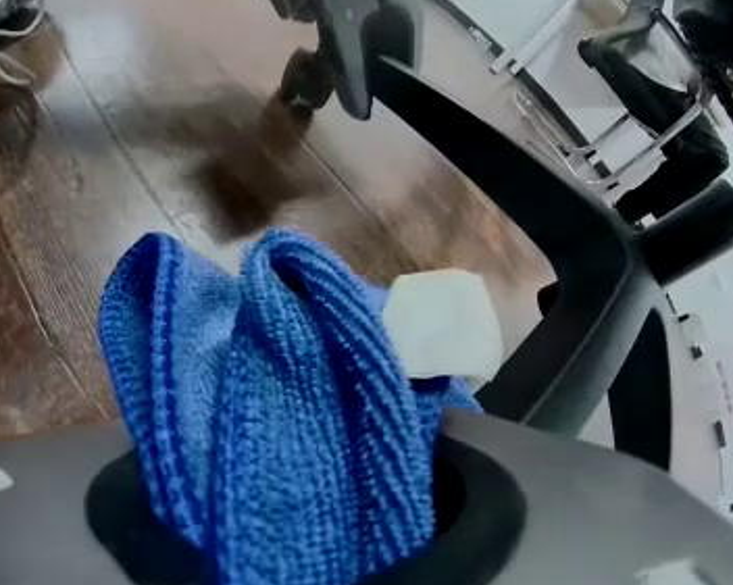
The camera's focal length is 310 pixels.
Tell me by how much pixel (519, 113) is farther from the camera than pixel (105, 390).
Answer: I'd say 105.7 centimeters.
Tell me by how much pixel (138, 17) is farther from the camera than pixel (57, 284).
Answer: I'd say 8.9 centimeters.
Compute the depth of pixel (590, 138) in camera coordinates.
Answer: That's 201.4 centimeters.
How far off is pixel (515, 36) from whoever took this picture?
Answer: I'd estimate 179.5 centimeters.
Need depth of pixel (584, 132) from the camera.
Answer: The camera is 201.1 centimeters from pixel (584, 132).
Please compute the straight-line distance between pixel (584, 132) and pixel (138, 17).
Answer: About 278.1 centimeters.
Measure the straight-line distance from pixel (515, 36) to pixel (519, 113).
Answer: The distance is about 133.0 centimeters.
